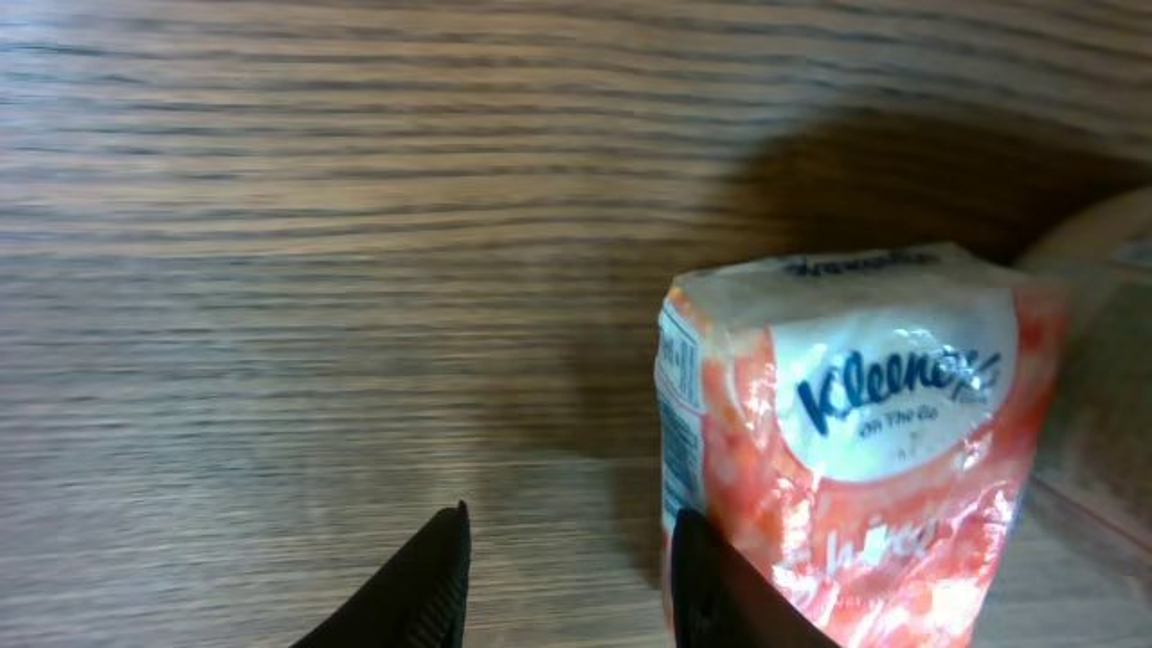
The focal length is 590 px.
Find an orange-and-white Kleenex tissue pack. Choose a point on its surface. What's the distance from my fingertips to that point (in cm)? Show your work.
Where the fingertips would meet: at (569, 536), depth ~ 9.5 cm
Orange-and-white Kleenex tissue pack: at (846, 432), depth ~ 7.9 cm
Forward = object depth - fingertip depth = 7.9 - 9.5 = -1.6 cm
Right of the fingertips ~ 3.8 cm
Down from the fingertips ~ -2.0 cm
Distance = sqrt(forward**2 + right**2 + down**2) = sqrt((-1.6)**2 + 3.8**2 + (-2.0)**2) = 4.6 cm
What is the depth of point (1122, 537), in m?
0.080
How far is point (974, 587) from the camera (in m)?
0.097
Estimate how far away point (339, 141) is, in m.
0.078
